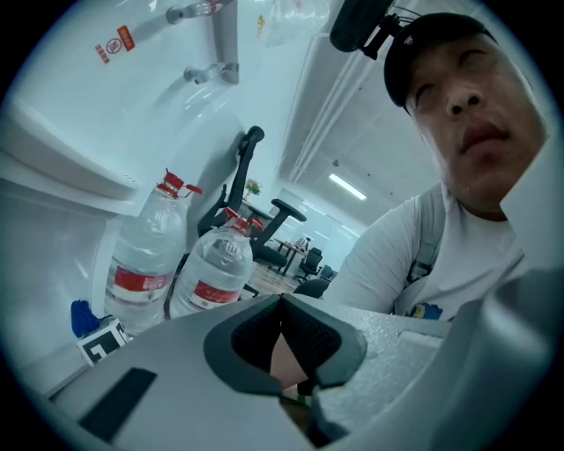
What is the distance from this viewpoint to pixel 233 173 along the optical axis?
3.692 feet

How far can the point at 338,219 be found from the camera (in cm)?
462.3

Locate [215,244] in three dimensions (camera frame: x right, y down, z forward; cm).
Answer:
(-23.5, 7.0, 44.0)

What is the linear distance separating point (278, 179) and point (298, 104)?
112.40 inches

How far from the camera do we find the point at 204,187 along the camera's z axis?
0.80 m

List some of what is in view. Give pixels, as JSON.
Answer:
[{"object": "person", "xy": [424, 256]}]

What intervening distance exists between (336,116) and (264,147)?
4.651 ft

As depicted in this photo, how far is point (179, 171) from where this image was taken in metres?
0.52

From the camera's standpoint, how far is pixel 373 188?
3922 mm

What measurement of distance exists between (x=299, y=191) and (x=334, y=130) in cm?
222.6

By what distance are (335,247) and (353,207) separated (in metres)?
1.67

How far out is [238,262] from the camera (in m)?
0.47

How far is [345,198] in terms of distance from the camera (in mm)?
4601

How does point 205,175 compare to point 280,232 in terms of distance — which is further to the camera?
point 280,232

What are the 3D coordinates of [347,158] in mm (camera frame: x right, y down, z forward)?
(1929, -1959, 3419)

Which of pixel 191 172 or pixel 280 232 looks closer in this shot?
pixel 191 172

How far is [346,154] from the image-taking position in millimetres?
3319
